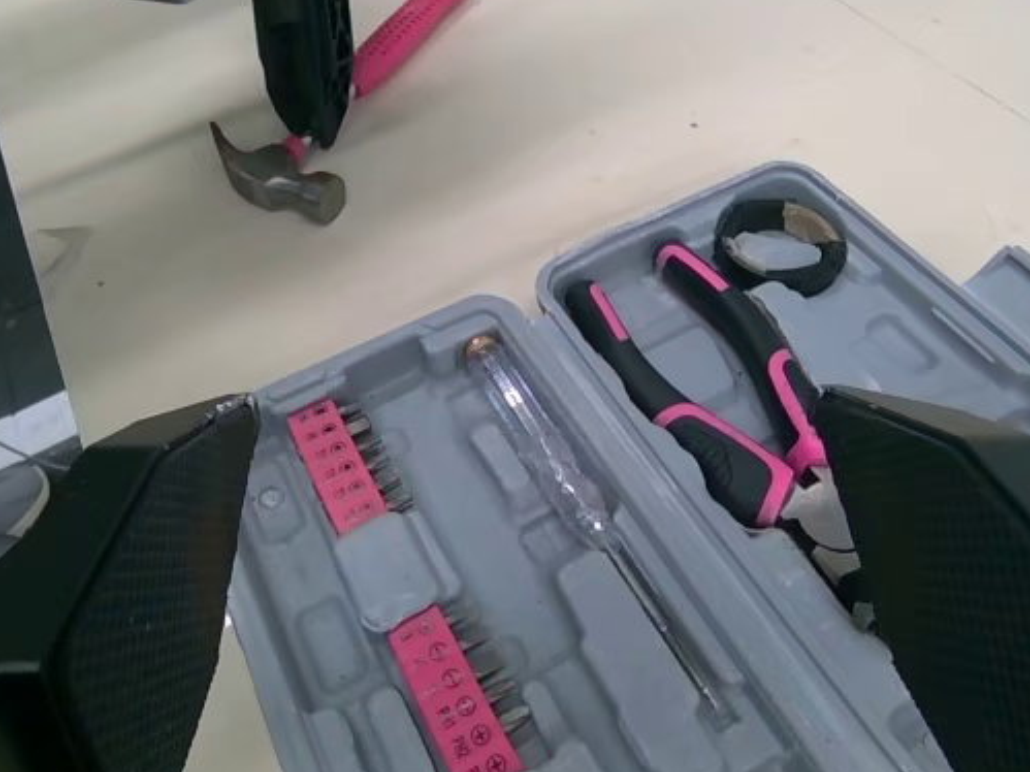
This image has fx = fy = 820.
Which is closer to where the photo was taken from, the black tape roll or the screwdriver near [537, 438]?
Answer: The screwdriver is the nearer one.
Please work out how wide the black tape roll is.
Answer: I'd estimate 4.6 centimeters.
